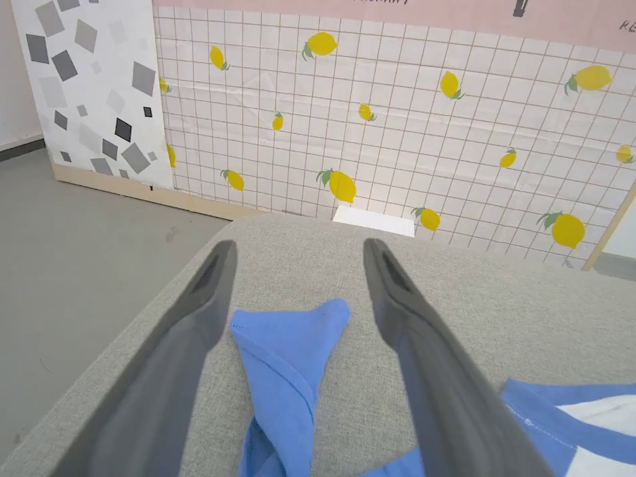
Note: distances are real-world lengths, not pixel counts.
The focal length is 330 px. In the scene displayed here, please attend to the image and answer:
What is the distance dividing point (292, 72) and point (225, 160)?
0.34 m

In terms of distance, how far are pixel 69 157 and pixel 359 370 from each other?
4.480 feet

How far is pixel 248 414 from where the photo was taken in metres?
0.22

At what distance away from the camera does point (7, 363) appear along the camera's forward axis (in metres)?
0.59

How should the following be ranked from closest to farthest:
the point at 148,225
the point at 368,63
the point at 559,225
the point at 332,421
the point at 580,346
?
1. the point at 332,421
2. the point at 580,346
3. the point at 368,63
4. the point at 559,225
5. the point at 148,225

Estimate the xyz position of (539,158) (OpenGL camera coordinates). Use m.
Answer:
(0.527, 0.192, -0.806)

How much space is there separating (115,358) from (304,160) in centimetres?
76.7

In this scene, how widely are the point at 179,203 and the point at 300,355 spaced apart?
1024 mm

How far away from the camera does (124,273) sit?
0.85 meters

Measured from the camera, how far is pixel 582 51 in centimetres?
68.5

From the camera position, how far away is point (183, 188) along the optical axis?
1075 mm

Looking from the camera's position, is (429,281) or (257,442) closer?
(257,442)

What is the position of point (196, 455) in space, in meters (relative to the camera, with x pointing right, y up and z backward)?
(-0.074, -0.133, -0.193)

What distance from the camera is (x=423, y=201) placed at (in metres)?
0.92

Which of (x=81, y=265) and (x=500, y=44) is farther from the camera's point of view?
(x=81, y=265)

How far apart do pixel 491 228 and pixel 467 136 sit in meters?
0.27

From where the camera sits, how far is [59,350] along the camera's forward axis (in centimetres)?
63.5

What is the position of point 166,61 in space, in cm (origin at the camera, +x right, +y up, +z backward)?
(-42.8, 50.5, -85.8)

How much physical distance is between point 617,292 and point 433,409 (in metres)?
0.45

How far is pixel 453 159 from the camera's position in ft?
2.78

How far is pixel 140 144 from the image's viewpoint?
101.8 cm

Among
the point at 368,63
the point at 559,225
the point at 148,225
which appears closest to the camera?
the point at 368,63

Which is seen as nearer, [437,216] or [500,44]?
[500,44]
